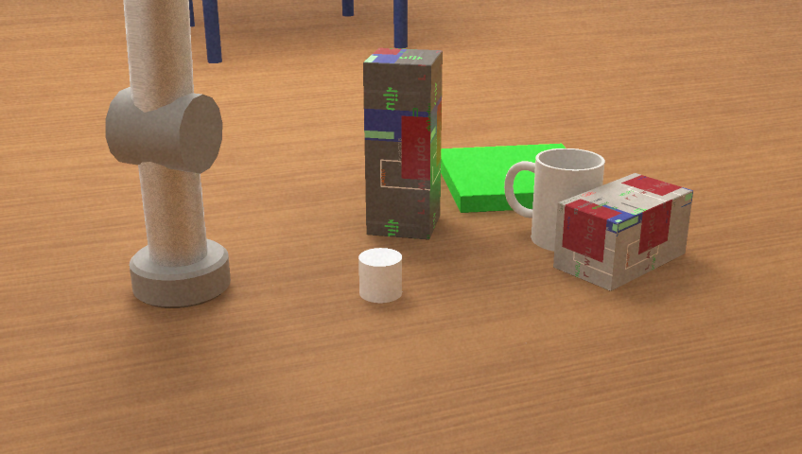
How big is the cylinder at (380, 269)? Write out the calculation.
Real span ≈ 5.2 cm
Edge pixels: (380, 248), (380, 302)
Apparent span = 302 − 248 = 54 px
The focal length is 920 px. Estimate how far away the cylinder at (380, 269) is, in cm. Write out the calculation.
Depth = focal length × real span / apparent span = 920 × 5.2 / 54 = 88.6 cm
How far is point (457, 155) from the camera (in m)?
1.19
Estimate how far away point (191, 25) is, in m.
2.09
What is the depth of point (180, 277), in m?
0.84
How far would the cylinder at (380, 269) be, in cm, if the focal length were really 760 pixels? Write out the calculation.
Depth = focal length × real span / apparent span = 760 × 5.2 / 54 = 73.2 cm
